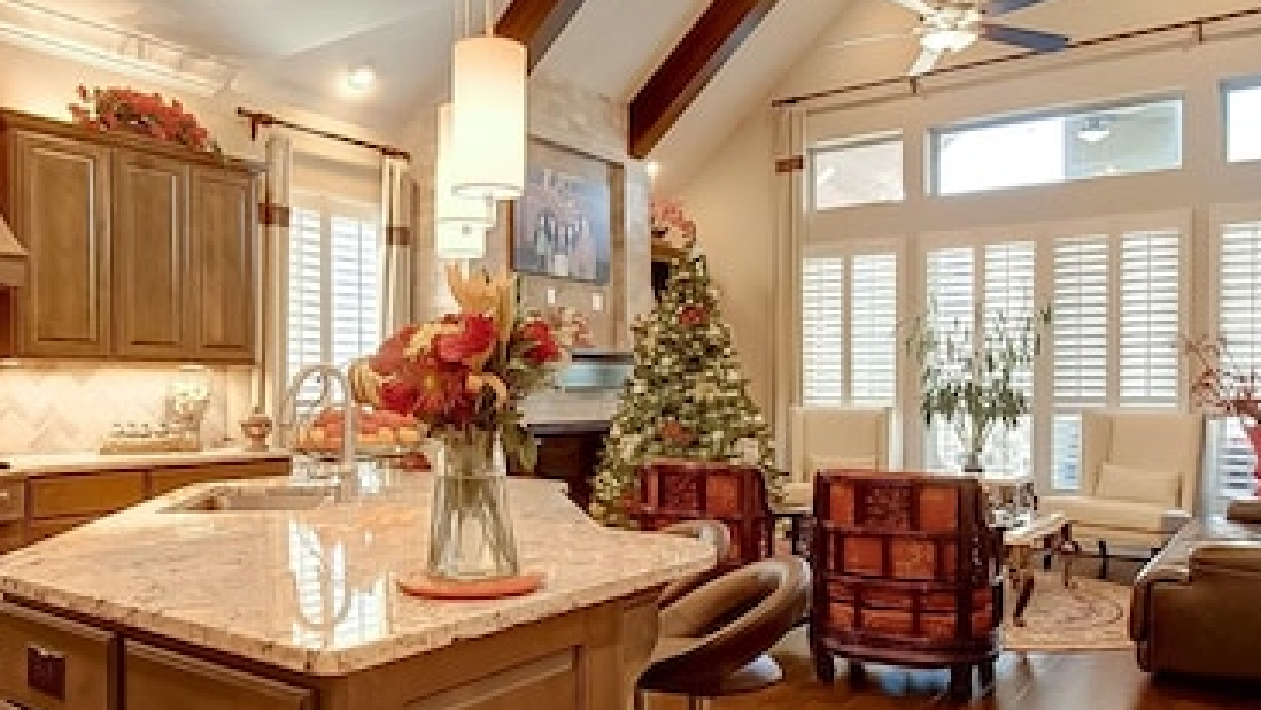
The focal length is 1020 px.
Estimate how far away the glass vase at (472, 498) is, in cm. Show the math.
Edges: (475, 431), (474, 584)
Actual size: about 25.0 cm
Size in the image = sqrt((475 - 474)^2 + (584 - 431)^2) = 153 px
Depth = focal length * actual size / size in the image = 1020 * 25.0 / 153 = 166.7 cm
